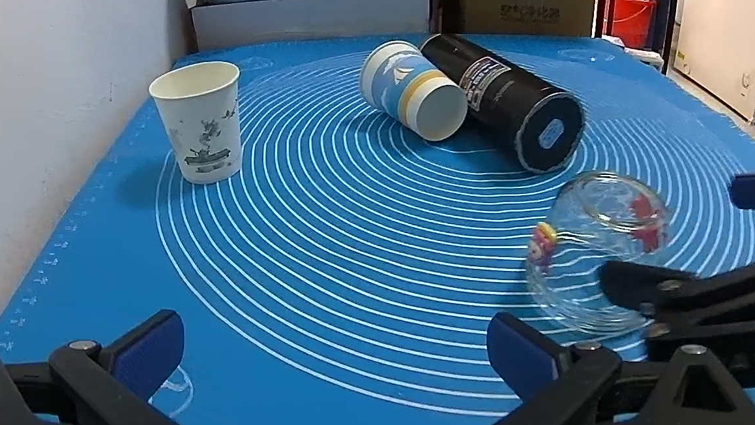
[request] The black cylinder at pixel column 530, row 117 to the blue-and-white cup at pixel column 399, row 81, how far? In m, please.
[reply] Approx. 0.116 metres.
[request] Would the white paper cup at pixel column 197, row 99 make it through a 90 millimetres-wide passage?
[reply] Yes.
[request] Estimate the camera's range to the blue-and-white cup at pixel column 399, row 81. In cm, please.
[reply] Approx. 39.6 centimetres.
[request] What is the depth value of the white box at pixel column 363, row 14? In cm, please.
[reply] Approx. 68.7 centimetres.
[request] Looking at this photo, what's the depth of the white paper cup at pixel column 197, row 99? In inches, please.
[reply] Approx. 12.9 inches.
